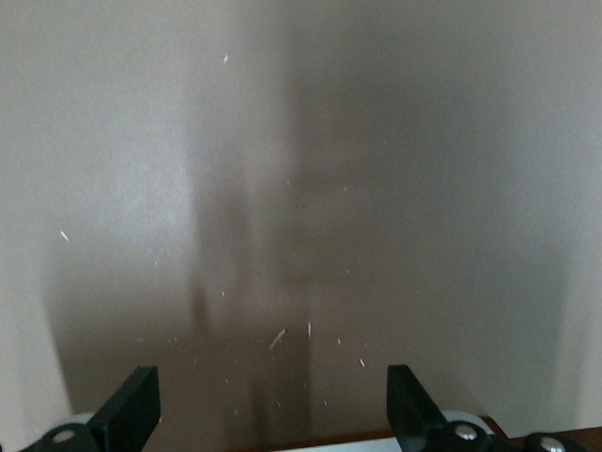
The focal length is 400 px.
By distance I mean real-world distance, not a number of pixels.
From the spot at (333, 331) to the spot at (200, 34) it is two hundred six millimetres.
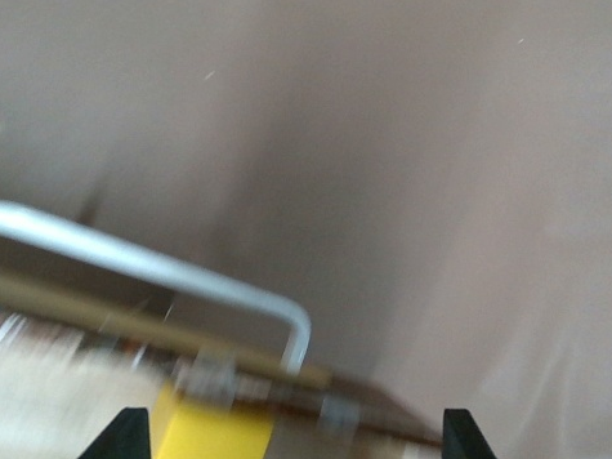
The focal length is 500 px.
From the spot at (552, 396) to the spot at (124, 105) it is five hundred four millimetres.
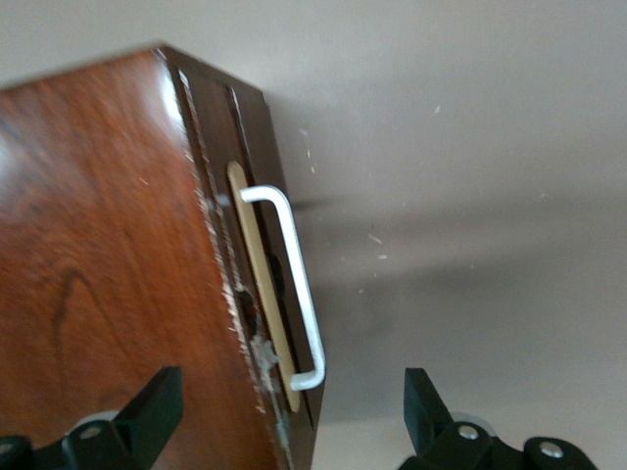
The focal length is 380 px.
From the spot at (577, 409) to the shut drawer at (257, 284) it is four hundred thirty-seven millimetres.
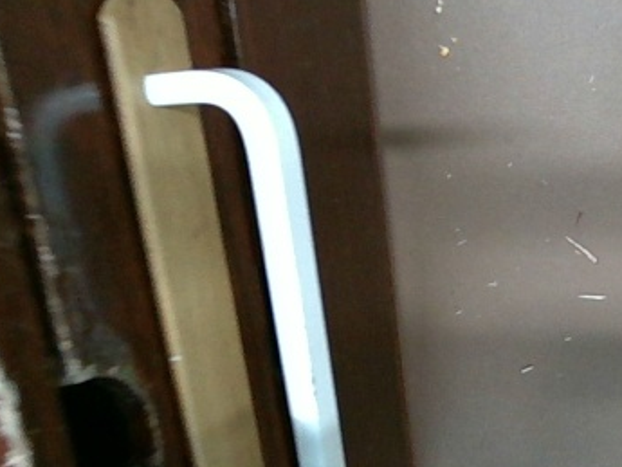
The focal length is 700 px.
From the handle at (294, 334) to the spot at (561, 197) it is one hundred sixty-three millimetres.
